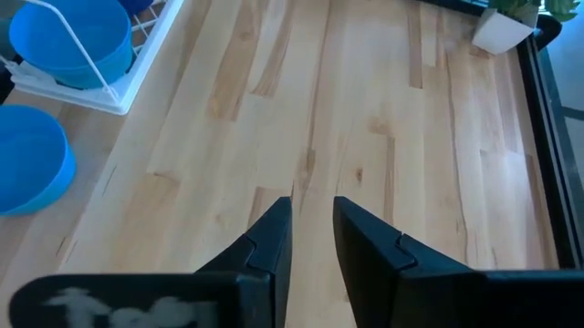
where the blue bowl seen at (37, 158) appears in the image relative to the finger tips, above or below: Above.
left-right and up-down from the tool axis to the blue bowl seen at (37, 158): Left by 29.1 cm; down by 5.5 cm.
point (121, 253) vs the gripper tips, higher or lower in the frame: Lower.
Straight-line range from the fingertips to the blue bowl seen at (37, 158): 36.3 cm.
